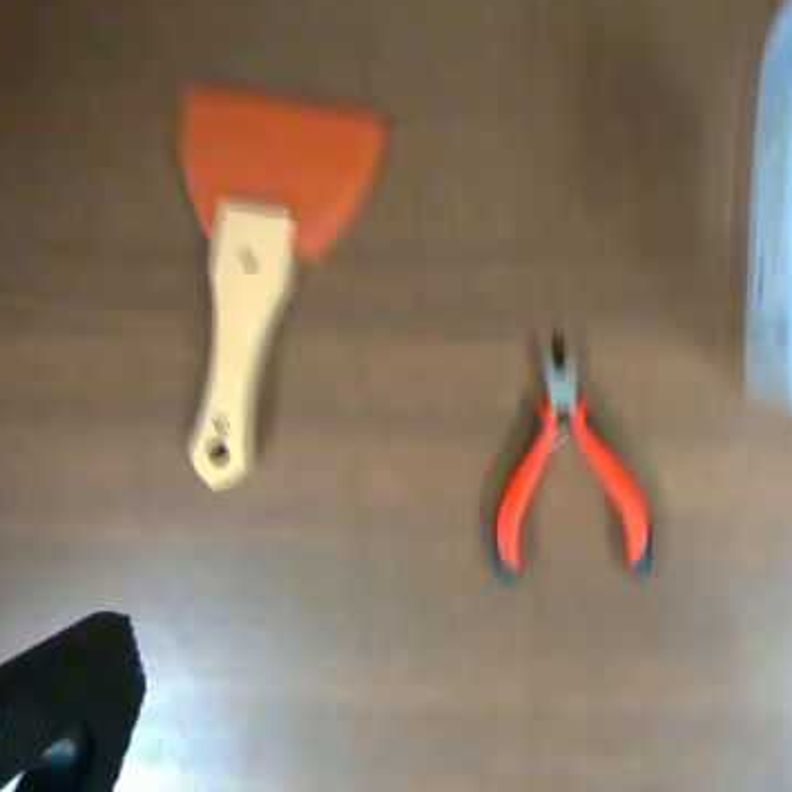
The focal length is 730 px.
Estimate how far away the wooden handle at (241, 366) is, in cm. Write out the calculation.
Real size ≈ 12.7 cm
Opposite edges: (230, 484), (258, 207)
Apparent size = sqrt((258 - 230)^2 + (484 - 207)^2) = 278 px
Distance from the camera = focal length * real size / apparent size = 730 * 12.7 / 278 = 33.3 cm
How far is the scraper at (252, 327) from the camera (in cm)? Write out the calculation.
Real size ≈ 18.0 cm
Opposite edges: (228, 484), (287, 101)
Apparent size = sqrt((287 - 228)^2 + (484 - 101)^2) = 388 px
Distance from the camera = focal length * real size / apparent size = 730 * 18.0 / 388 = 33.9 cm
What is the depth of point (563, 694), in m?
0.337
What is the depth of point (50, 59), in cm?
35.1
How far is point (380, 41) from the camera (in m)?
0.338
